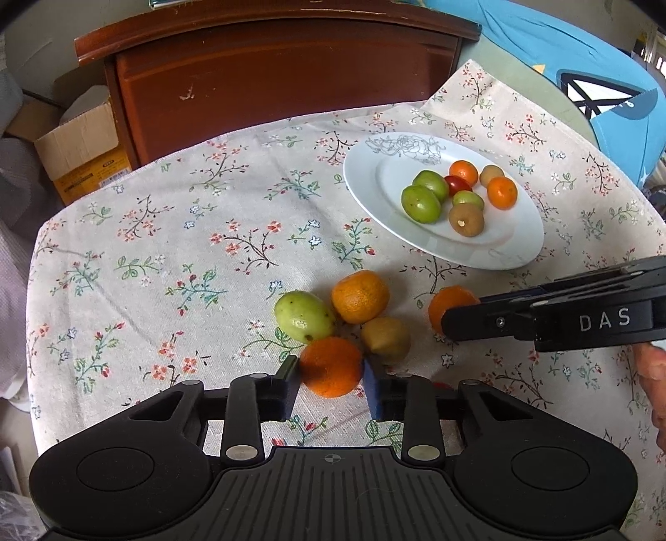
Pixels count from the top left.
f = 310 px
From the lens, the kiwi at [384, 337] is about 16 centimetres away.
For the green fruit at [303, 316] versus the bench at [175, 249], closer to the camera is the green fruit.
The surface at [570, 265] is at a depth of 24 centimetres.
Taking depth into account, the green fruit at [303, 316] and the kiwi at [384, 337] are 4 centimetres apart.
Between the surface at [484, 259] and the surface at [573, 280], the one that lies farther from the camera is the surface at [484, 259].
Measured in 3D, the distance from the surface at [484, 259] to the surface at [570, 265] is 12 centimetres.
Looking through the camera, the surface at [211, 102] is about 25 centimetres away.
